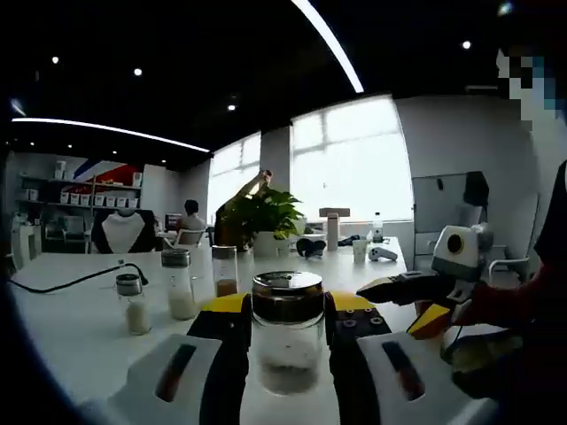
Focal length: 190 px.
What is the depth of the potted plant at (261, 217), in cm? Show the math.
Physical size ≈ 30.5 cm
Edges: (241, 197), (283, 239)
Apparent size = √((283 - 241)² + (239 - 197)²) = 59 px
Depth = focal length · physical size / apparent size = 190 · 30.5 / 59 = 98.2 cm
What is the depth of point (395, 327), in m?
0.214
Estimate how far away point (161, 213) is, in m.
4.074
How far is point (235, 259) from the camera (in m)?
0.361
